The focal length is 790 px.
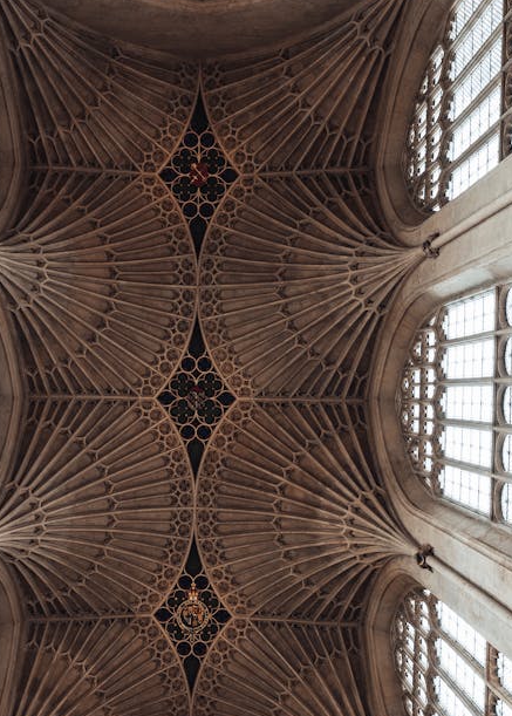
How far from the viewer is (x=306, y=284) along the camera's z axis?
16399 millimetres

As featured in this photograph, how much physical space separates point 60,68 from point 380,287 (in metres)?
7.58

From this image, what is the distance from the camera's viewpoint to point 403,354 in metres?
16.3

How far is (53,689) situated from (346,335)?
9.86 meters

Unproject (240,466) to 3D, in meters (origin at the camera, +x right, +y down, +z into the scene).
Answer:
(-0.34, 2.39, 17.18)

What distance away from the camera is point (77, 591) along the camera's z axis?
667 inches

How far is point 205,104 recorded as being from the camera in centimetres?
1648

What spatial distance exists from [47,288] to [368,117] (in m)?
7.35

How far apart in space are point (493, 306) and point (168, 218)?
7.28 metres

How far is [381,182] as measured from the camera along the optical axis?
16.4 meters

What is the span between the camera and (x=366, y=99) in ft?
52.6

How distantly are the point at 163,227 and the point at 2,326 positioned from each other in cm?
396

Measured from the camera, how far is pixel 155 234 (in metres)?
16.8

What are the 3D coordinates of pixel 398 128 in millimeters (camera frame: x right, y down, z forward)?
(2739, -4434, 15983)

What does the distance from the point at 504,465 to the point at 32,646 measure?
11018 millimetres

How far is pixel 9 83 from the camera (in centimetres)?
1550

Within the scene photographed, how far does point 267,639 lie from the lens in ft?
56.3

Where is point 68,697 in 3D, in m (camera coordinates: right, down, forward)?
(-4.02, 7.30, 16.24)
